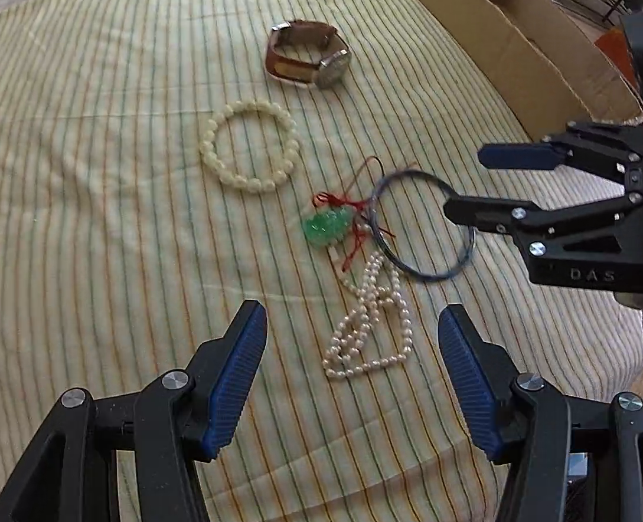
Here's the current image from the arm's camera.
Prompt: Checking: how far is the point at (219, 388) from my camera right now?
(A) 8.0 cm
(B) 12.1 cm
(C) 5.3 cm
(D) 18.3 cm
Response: (A) 8.0 cm

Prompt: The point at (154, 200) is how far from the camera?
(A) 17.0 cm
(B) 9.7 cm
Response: (A) 17.0 cm

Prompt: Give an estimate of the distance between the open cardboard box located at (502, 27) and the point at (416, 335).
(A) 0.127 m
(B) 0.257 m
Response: (B) 0.257 m

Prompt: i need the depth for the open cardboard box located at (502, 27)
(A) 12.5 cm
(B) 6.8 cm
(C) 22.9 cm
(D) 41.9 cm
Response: (C) 22.9 cm

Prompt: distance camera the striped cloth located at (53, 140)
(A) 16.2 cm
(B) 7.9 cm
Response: (A) 16.2 cm

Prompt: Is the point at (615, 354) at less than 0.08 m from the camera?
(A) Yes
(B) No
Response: (B) No

